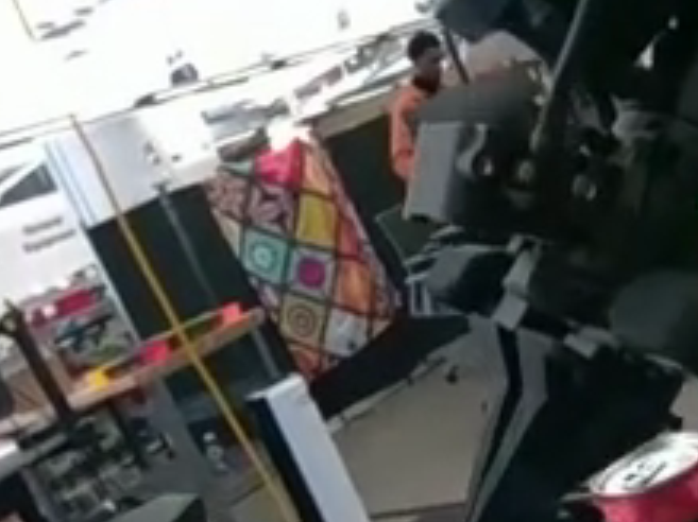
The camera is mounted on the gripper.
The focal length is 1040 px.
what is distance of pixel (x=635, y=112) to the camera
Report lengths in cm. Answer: 34 cm
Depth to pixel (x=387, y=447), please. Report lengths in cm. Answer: 493 cm
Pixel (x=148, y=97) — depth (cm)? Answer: 556 cm
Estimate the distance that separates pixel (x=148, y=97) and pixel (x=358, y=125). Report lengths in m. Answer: 1.15 m
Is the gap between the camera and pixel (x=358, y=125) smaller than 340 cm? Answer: no
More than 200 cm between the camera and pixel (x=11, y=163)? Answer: yes
